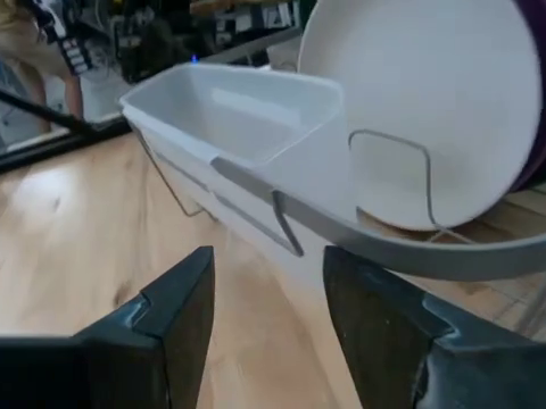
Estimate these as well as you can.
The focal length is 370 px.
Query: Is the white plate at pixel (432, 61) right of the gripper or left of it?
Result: Right.
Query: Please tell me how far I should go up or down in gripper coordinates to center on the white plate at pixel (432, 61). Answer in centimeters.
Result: Up by 5.9 cm.
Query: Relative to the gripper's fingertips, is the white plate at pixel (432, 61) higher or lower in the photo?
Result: Higher.
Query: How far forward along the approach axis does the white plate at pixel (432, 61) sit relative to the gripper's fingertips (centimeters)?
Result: 17.6 cm.
